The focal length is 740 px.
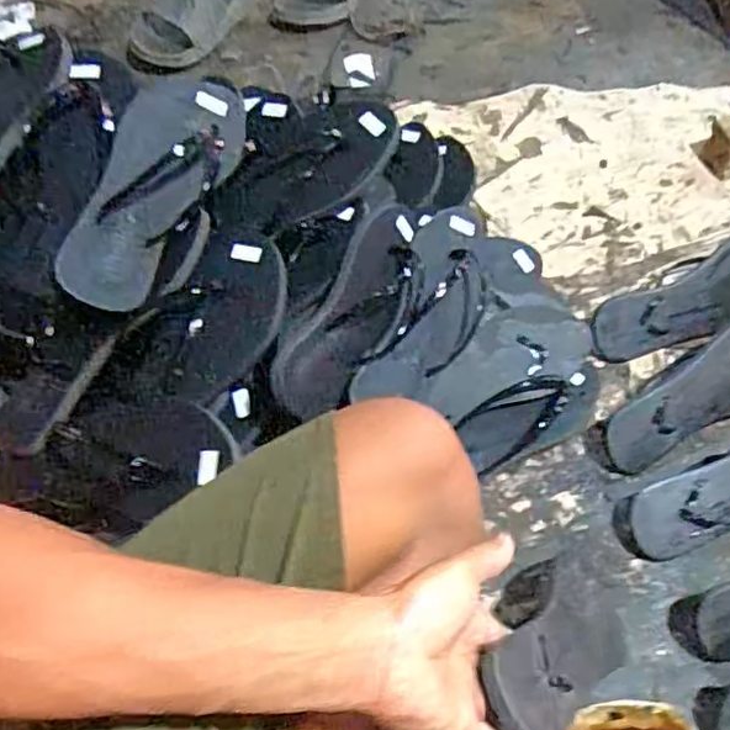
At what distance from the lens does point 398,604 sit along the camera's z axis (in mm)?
371

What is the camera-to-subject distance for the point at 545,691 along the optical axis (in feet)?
1.445

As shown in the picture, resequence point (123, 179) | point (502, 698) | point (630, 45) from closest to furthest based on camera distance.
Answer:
point (502, 698) → point (123, 179) → point (630, 45)

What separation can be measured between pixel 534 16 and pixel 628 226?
0.398 m

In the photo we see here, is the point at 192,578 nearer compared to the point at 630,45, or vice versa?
the point at 192,578

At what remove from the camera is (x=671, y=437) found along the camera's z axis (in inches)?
26.17

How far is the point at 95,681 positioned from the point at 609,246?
0.695 m

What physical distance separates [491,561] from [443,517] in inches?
1.53

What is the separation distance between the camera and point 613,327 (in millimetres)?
723

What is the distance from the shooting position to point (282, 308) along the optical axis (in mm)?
624

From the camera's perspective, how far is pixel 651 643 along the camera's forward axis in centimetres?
58.6

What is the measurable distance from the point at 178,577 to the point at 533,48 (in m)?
0.934

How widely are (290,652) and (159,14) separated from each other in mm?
1032

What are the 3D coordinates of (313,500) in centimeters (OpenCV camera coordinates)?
(-2.9, 8.0, 43.8)

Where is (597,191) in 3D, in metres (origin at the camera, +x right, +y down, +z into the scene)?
(0.283, -0.210, 0.878)

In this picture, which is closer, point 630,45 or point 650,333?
point 650,333

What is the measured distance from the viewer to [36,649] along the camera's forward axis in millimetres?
339

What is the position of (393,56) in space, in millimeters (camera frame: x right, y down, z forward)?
(46, -440, 1084)

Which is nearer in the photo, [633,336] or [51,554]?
[51,554]

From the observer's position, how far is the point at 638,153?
2.965ft

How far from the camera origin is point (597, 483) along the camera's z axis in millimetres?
661

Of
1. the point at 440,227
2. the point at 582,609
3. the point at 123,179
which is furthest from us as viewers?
the point at 440,227

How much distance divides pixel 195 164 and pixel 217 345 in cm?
15.0
